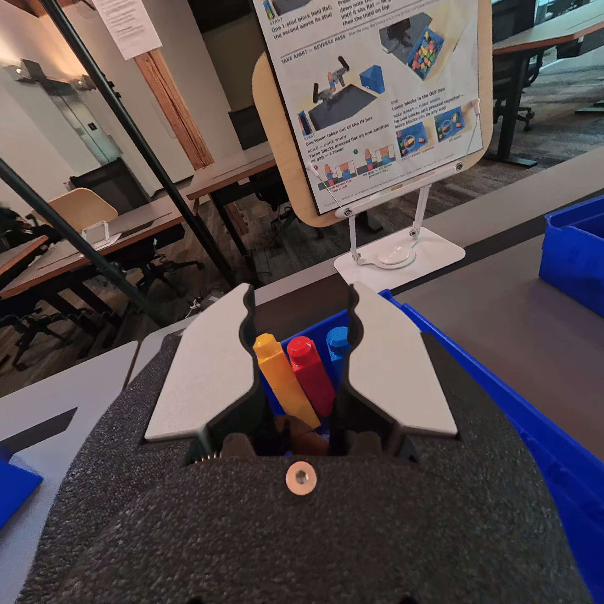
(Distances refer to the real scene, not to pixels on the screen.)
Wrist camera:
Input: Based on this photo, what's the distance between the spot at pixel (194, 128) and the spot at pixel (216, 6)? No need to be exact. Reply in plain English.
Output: Roughly 5.1 m.
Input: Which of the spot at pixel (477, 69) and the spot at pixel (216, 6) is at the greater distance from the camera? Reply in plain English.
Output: That would be the spot at pixel (216, 6).
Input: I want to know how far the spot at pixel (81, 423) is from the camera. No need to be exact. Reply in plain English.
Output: It's 0.5 m away.
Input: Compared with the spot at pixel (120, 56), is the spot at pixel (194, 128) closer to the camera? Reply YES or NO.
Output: YES
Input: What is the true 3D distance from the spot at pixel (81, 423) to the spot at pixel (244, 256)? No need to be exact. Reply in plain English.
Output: approx 1.7 m
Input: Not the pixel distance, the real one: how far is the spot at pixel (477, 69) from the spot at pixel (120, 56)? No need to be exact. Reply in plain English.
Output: 7.1 m
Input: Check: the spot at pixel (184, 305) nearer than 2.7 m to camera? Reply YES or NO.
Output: YES
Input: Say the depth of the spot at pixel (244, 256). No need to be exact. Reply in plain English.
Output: It's roughly 2.1 m from the lens.
